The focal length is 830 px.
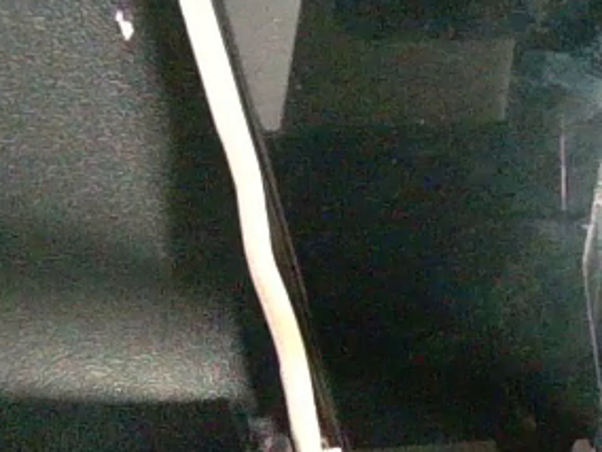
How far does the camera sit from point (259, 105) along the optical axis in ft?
0.290

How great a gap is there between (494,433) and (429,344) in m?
0.014

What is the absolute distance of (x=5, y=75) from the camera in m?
0.078

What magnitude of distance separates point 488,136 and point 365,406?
0.033 meters

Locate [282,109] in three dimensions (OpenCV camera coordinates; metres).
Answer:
(-0.002, -0.012, 0.089)

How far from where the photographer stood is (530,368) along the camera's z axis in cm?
9.5

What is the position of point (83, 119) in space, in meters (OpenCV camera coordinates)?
(-0.020, -0.010, 0.083)

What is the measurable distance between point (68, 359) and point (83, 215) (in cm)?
1.4

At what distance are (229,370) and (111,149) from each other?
0.092 feet

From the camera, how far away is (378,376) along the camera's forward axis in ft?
0.309

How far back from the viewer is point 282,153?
0.089 metres

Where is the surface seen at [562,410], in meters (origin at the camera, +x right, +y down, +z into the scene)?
(0.031, 0.022, 0.096)

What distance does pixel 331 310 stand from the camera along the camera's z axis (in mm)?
93

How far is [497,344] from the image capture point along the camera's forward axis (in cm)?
9.5

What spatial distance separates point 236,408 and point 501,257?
0.035m

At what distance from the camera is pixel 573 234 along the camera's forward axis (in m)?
0.092

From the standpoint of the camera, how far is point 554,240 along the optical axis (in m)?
0.092
